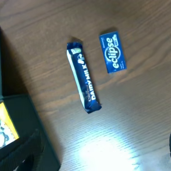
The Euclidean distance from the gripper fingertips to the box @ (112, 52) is 23.1 cm.
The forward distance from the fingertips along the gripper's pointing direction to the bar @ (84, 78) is 21.1 cm.
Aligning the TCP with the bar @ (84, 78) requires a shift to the left.
